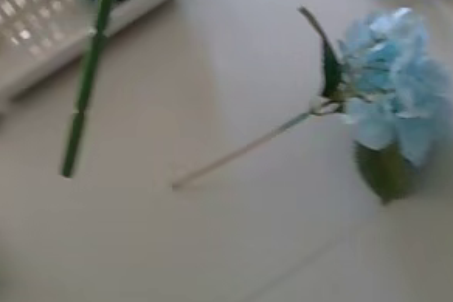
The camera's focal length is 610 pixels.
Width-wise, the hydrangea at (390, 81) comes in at 8.6 centimeters.
